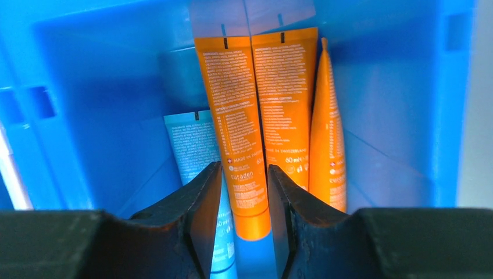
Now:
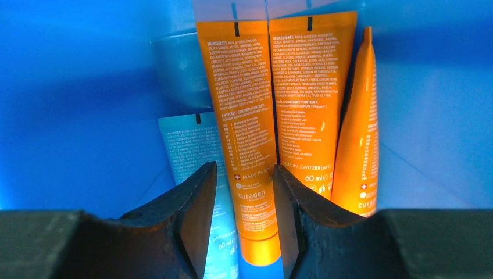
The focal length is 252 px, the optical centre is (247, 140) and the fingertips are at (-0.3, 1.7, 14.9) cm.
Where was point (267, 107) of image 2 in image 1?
[252, 103]
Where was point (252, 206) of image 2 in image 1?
[243, 185]
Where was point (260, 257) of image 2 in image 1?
[251, 232]
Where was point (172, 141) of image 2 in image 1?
[176, 134]
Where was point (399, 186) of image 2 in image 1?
[359, 162]
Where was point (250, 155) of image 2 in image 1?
[239, 142]
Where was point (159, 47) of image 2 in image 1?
[165, 59]
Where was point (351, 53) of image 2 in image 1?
[315, 59]
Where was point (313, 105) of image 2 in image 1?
[288, 100]
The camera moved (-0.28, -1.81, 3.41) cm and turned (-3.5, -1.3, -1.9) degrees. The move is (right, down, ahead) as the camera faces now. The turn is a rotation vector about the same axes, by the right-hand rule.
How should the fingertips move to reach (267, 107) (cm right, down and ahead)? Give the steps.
Match in image 1: (252, 103)
Lens distortion: small
Without the rotation = (252, 103) rotated by (3.5, 1.3, 1.9) degrees = (259, 87)
Shift in y = 87 − 107 = -20 px
Pixels from centre = 87 − 140 = -53 px
Depth = (focal length × move down − pixels from centre × move ahead) / shift = (252 × (-1.81) − (-53) × 3.41) / (-20) = (-456.12 − (-180.73)) / (-20) = -275.39 / (-20) = 13.8 cm
Right of the camera = (x − centre x) × depth / focal length = (267 − 247) × 13.8 / 252 = 1.1 cm
Down from the camera = (y − centre y) × depth / focal length = (107 − 140) × 13.8 / 252 = -1.8 cm
From the fingertips = (right, down, depth) − fingertips = (1.1, -1.8, 13.8) − (-0.3, 1.7, 14.9) = (1.4, -3.5, -1.1) cm
Between the fingers? no
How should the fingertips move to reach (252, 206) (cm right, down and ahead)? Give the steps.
Match in image 1: (243, 185)
Lens distortion: small
Without the rotation = (243, 185) rotated by (3.5, 1.3, 1.9) degrees = (248, 169)
Shift in y = 169 − 206 = -37 px
Pixels from centre = 169 − 140 = 29 px
Depth = (focal length × move down − pixels from centre × move ahead) / shift = (252 × (-1.81) − 29 × 3.41) / (-37) = (-456.12 − 98.89) / (-37) = -555.01 / (-37) = 15.0 cm
Right of the camera = (x − centre x) × depth / focal length = (252 − 247) × 15.0 / 252 = 0.3 cm
Down from the camera = (y − centre y) × depth / focal length = (206 − 140) × 15.0 / 252 = 3.9 cm
From the fingertips = (right, down, depth) − fingertips = (0.3, 3.9, 15.0) − (-0.3, 1.7, 14.9) = (0.6, 2.2, 0.1) cm
Between the fingers? maybe
